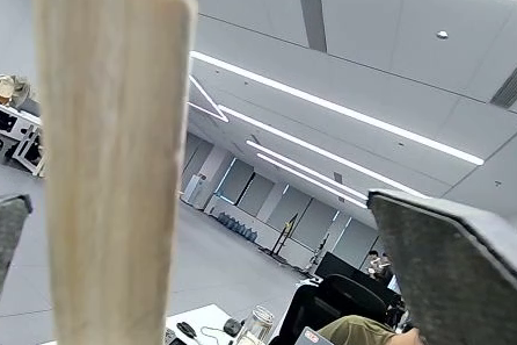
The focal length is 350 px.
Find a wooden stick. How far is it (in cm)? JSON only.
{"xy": [110, 227], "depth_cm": 6.8}
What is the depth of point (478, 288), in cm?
6.5
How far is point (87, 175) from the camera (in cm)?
6.5
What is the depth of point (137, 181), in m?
0.067
